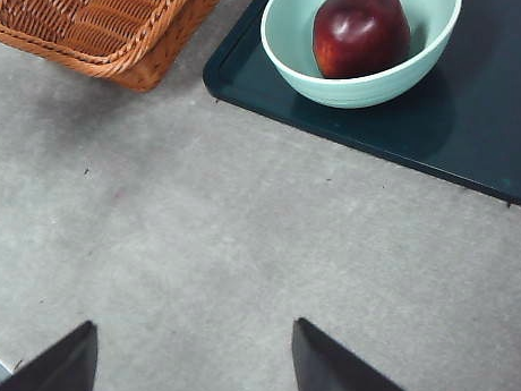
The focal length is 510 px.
Projected onto the approach axis, the distance from the fingertips to the bowl near [296, 11] comes to 11 in.
The left/right gap between the gripper fingers and the bowl near [296, 11] measures 3 in right.
For the fingers to point right at the bowl near [296, 11], the wrist-cam view says move up.
